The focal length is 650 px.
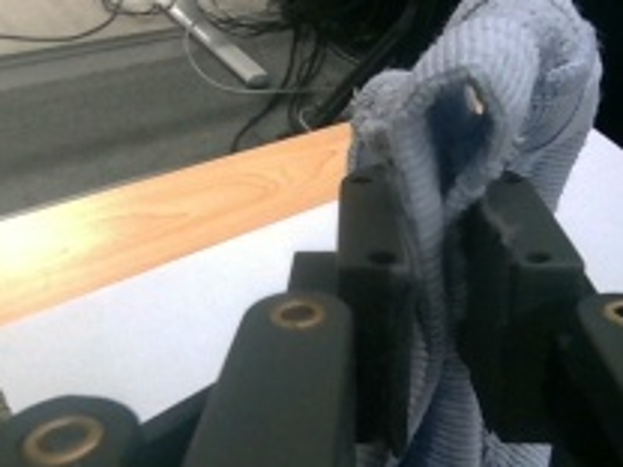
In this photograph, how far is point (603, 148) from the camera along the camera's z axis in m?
0.63

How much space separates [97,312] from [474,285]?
0.33 metres

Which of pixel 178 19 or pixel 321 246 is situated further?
pixel 178 19

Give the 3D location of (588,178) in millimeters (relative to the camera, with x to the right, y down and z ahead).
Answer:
(260, -52, 588)

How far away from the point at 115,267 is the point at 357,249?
0.38 meters

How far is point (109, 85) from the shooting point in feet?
5.62

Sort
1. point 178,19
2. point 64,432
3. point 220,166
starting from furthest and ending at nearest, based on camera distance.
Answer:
1. point 178,19
2. point 220,166
3. point 64,432

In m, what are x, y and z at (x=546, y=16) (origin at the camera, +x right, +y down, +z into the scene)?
(0.038, -0.035, 0.104)

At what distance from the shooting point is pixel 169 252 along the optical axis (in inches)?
17.96

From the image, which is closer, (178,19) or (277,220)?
(277,220)

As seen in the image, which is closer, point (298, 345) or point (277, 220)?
point (298, 345)

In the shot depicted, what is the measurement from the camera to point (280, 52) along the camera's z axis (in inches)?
78.58

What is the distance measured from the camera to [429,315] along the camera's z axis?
10.0cm

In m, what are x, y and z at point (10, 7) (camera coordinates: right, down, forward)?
(-0.802, -0.606, 1.897)

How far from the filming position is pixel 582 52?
10.7cm

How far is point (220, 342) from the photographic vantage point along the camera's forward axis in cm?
38.3

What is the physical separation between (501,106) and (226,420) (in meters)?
0.06

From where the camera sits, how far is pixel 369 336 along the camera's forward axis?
8.6 cm

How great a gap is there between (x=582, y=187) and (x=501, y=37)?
1.728ft

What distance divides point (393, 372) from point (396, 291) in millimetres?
11

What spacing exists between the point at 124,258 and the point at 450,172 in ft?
1.23

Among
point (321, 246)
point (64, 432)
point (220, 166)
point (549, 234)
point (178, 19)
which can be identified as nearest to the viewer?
point (64, 432)

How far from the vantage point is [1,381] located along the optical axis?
342 millimetres
